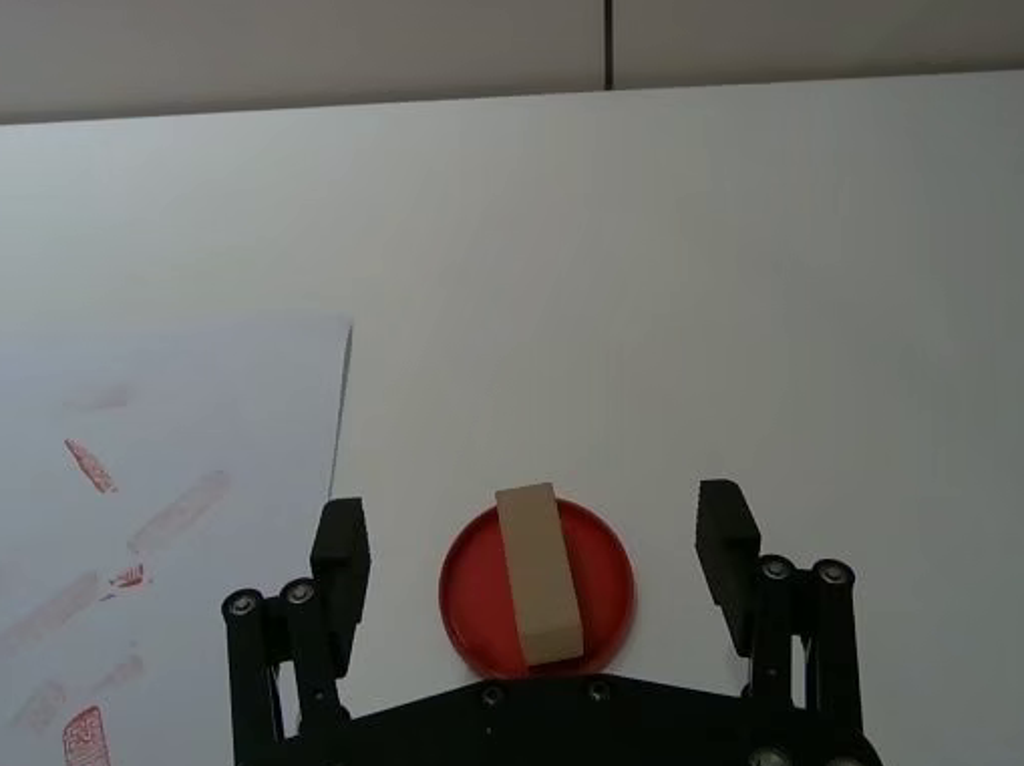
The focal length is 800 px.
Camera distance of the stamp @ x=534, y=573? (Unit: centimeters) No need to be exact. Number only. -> 24
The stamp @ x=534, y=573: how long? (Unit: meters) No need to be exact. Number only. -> 0.05
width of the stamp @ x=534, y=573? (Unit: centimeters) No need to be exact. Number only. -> 2
